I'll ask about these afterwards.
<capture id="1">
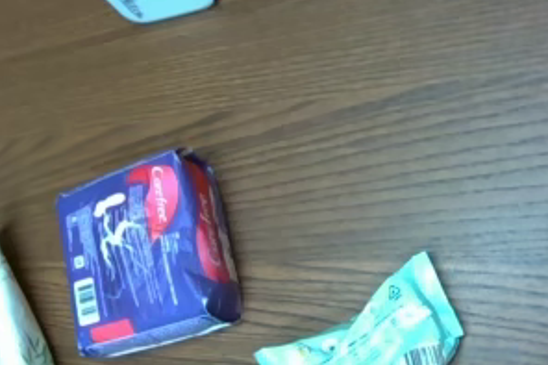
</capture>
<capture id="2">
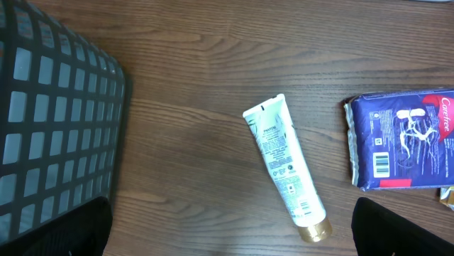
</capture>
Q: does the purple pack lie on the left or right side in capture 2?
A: right
